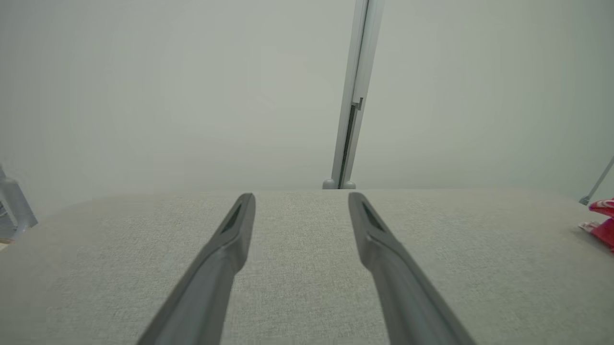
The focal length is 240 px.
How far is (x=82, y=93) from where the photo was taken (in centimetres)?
56.5

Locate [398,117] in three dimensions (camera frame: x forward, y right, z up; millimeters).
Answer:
(705, 275, 195)

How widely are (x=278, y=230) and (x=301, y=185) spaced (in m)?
0.456

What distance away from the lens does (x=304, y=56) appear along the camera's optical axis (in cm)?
60.8

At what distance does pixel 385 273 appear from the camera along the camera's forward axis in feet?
0.227

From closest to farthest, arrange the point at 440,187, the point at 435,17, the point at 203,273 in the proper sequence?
the point at 203,273 < the point at 435,17 < the point at 440,187

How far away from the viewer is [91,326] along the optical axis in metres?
0.188

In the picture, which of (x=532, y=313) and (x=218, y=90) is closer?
(x=532, y=313)

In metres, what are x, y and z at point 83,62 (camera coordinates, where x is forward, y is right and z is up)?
(0.536, -0.542, 0.288)

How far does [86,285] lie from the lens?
0.223 m

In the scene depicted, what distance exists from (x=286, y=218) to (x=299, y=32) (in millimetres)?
488

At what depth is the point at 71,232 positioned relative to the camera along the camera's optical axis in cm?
29.7

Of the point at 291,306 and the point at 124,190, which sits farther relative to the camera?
the point at 124,190

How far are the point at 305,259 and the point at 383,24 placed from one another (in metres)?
0.618

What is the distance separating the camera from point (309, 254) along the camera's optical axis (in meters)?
0.281

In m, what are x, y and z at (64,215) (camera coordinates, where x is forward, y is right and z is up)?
(0.339, -0.371, -0.052)

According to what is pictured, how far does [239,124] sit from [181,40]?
9.40 inches

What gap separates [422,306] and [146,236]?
0.335m

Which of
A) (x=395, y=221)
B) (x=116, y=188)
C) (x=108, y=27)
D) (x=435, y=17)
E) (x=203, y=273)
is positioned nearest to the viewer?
(x=203, y=273)

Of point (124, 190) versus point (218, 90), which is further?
point (124, 190)

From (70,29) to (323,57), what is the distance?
0.601 m

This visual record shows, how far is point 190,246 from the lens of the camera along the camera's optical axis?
28.1 cm

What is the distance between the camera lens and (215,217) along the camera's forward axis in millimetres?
342
